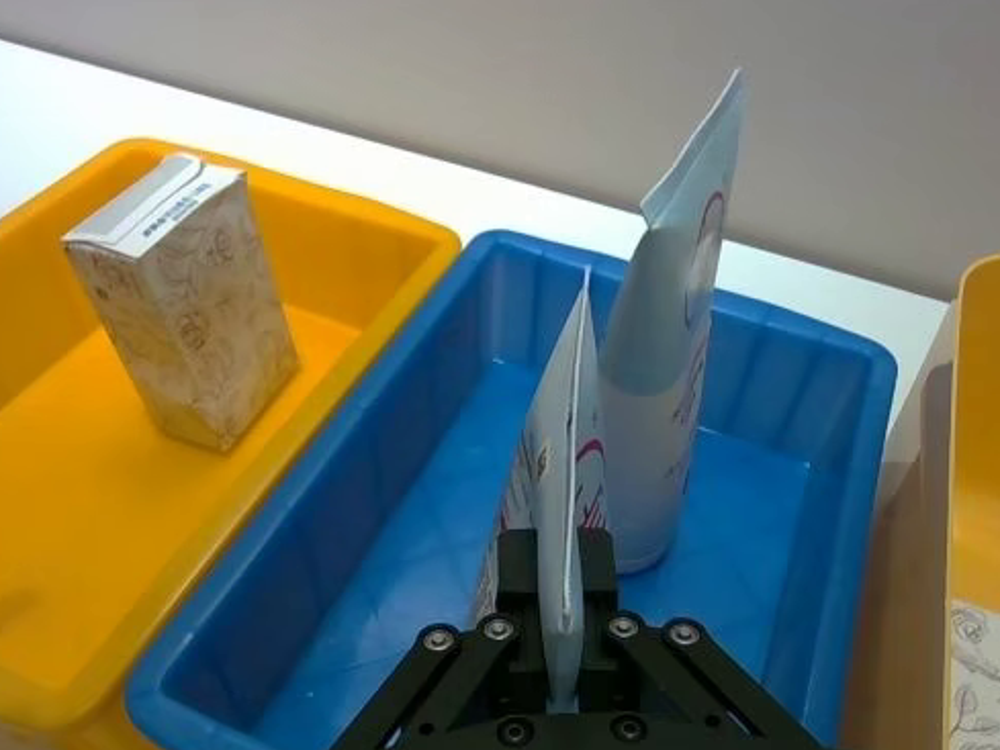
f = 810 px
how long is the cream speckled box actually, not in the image About 106 mm
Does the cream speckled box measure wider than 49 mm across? Yes
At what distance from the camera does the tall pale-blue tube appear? About 217 mm
